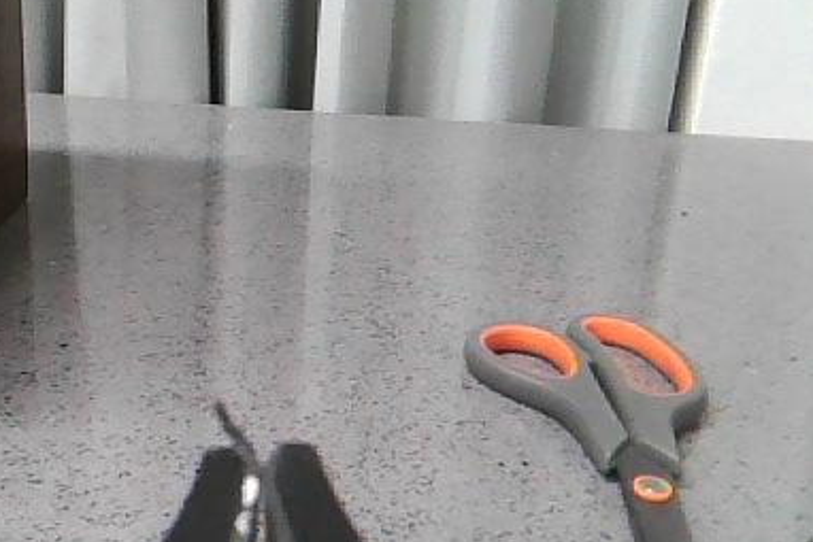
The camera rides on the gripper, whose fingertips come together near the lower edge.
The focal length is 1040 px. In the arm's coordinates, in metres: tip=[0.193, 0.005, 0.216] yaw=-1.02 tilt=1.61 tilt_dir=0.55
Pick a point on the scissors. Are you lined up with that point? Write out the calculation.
Scissors: pixel (622, 460)
Going straight down, the gripper lands: below the picture
Error right in the picture ~ 0.106 m
Error up in the picture ~ 0.176 m
Picture right, in the arm's axes = (cos(yaw), sin(yaw)) = (cos(-1.02), sin(-1.02)) = (0.523, -0.852)
Picture up, in the arm's axes = (-sin(yaw), cos(yaw)) = (0.852, 0.523)
Move = error right * picture right + error up * picture up = 0.106 * (0.523, -0.852) + 0.176 * (0.852, 0.523) = (0.205, 0.002) m
Target = tip + move = (0.193, 0.005) + (0.205, 0.002) = (0.398, 0.007) m
Length of the move = sqrt(0.205**2 + 0.002**2) = 0.205 m
Lined up (within 0.02 m)? 0.205 >= 0.02, so no
